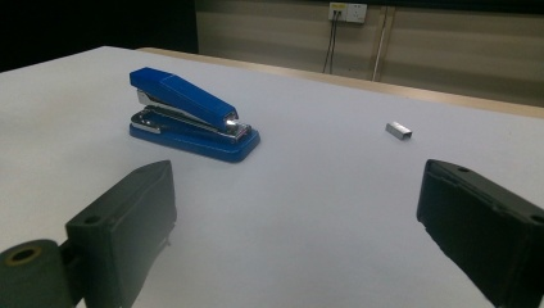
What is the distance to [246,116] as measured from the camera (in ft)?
1.056

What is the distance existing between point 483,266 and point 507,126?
318 millimetres

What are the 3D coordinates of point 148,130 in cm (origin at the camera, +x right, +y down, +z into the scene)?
(-12.0, -2.3, 27.1)

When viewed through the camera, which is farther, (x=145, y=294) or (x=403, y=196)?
(x=403, y=196)

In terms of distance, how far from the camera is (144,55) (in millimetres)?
520

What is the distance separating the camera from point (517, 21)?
1.116 meters

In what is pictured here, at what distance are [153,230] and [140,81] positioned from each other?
226 mm

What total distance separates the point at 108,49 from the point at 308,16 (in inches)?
42.01

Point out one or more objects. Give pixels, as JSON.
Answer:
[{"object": "wall socket", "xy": [347, 12]}]

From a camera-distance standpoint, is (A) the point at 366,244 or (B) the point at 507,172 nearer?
(A) the point at 366,244

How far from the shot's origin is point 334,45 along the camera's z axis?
1410 millimetres

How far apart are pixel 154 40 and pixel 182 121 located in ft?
3.241

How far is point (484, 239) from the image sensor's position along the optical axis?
0.215 feet

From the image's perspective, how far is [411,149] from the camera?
0.870ft

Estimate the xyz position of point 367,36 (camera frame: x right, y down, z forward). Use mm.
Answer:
(463, -564, 1339)

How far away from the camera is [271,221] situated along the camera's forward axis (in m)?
0.192

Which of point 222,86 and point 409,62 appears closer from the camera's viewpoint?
point 222,86

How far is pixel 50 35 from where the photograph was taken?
768 mm
